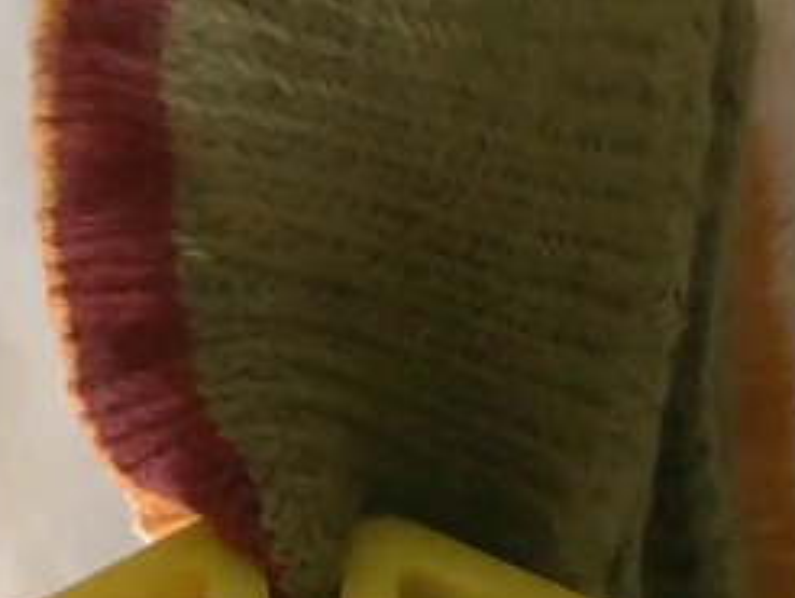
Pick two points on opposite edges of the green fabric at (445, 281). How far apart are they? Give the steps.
Real size ≈ 4.1 cm
Endpoints: (182, 273), (715, 291)
Apparent size = sqrt((715 - 182)^2 + (291 - 273)^2) = 533 px
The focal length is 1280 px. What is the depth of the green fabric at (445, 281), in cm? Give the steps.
Depth = focal length * real size / apparent size = 1280 * 4.1 / 533 = 9.8 cm
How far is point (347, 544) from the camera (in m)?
0.084
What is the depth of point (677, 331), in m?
0.093
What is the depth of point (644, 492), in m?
0.091
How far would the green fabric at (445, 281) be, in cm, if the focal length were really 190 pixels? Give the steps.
Depth = focal length * real size / apparent size = 190 * 4.1 / 533 = 1.5 cm
